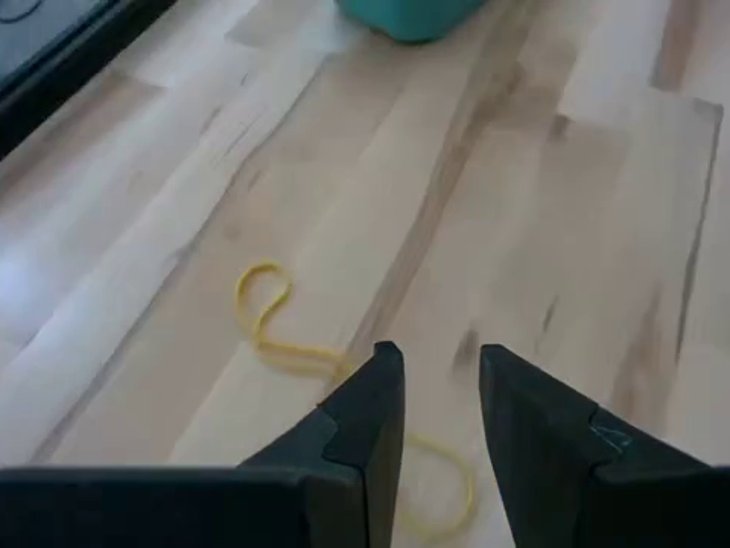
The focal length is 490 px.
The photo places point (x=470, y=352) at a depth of 209 mm.
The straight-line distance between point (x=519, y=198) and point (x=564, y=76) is 99 mm.
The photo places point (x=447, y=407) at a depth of 198 mm.
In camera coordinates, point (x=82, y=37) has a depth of 313 mm.
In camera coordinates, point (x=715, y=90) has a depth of 274 mm.
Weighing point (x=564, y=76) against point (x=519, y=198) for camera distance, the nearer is point (x=519, y=198).
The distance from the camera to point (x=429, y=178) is 257 mm.
